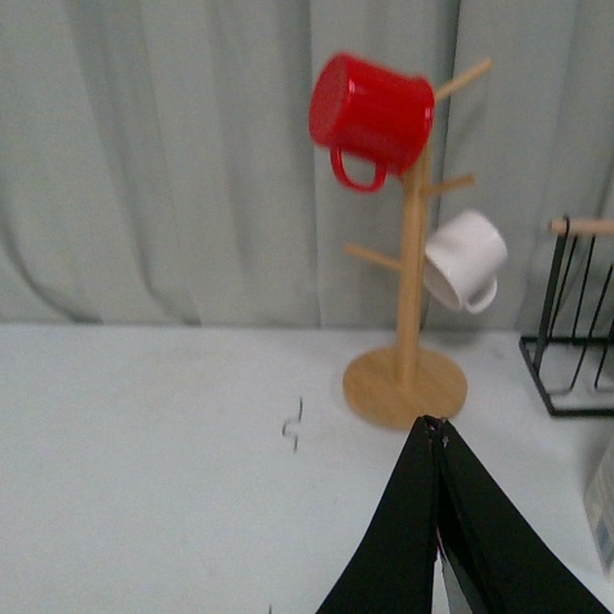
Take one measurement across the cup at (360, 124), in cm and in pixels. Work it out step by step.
Actual size ≈ 8.8 cm
Opposite edges: (310, 108), (424, 145)
Size in the image = √((424 − 310)² + (145 − 108)²) = 120 px
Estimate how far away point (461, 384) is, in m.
0.52
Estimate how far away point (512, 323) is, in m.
0.61
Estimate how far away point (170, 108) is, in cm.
44.8
